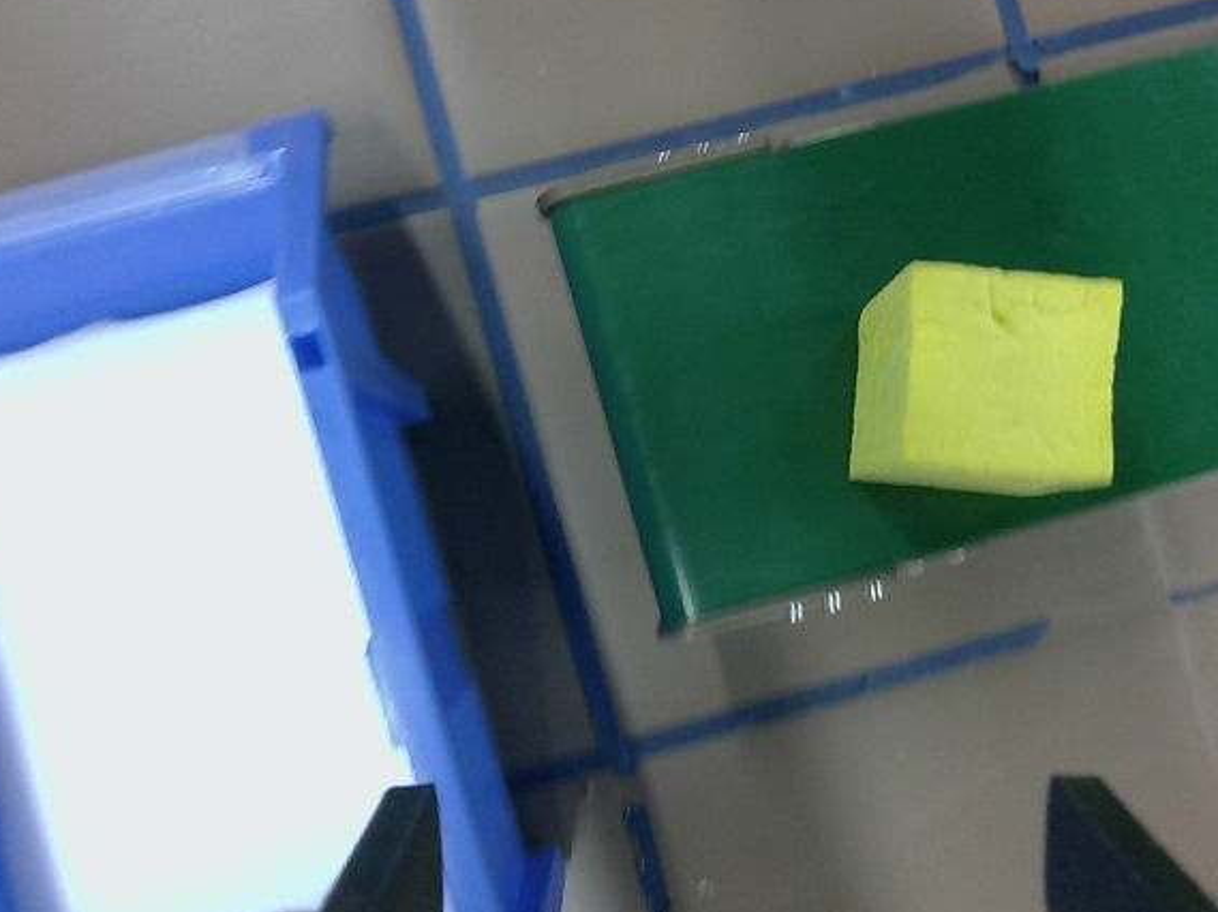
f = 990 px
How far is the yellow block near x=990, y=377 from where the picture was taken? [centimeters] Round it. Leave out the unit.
30
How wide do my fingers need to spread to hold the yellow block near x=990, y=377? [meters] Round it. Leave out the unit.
0.08
